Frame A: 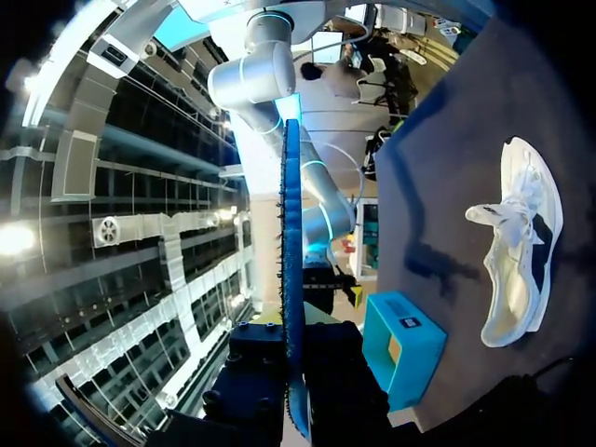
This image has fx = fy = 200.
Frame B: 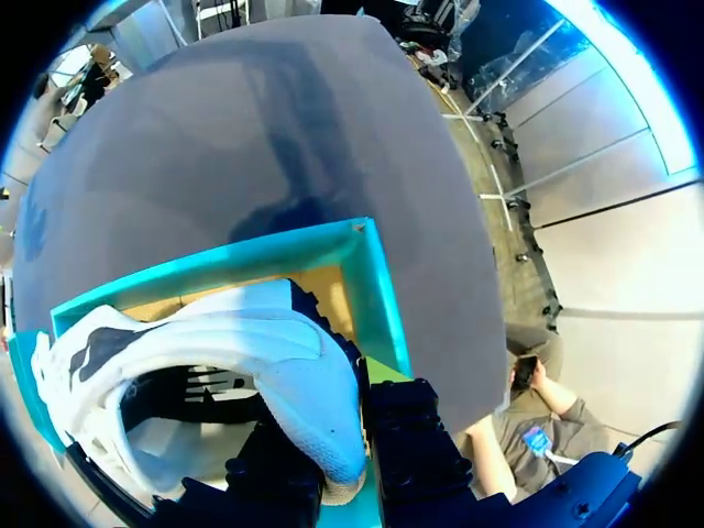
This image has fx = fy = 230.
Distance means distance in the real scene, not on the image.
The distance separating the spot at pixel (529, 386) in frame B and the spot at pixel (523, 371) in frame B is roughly 0.3 ft.
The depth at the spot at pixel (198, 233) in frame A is 18.9 ft.
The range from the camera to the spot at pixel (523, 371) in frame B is 1.9 ft.
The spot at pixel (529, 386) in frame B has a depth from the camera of 1.9 ft.
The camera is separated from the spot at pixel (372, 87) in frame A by 4.8 ft.
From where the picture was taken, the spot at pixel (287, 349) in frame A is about 0.2 ft away.
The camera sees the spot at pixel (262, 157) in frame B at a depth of 0.9 ft.
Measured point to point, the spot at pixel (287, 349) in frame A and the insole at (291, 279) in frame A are 0.1 ft apart.
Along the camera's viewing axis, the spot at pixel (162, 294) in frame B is 0.6 ft out.
